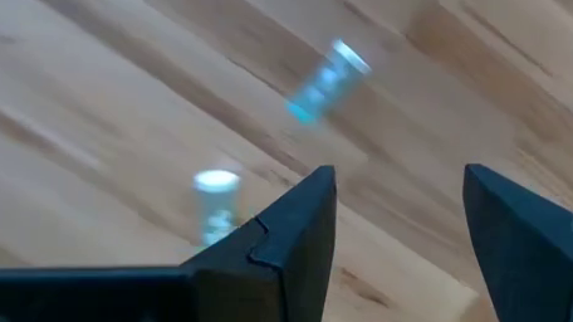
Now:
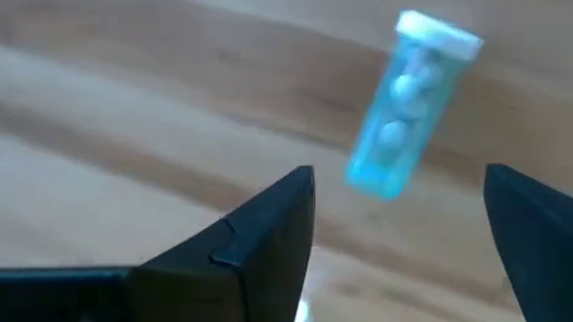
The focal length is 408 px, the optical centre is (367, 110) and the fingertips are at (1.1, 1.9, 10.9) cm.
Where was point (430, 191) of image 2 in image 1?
[328, 134]
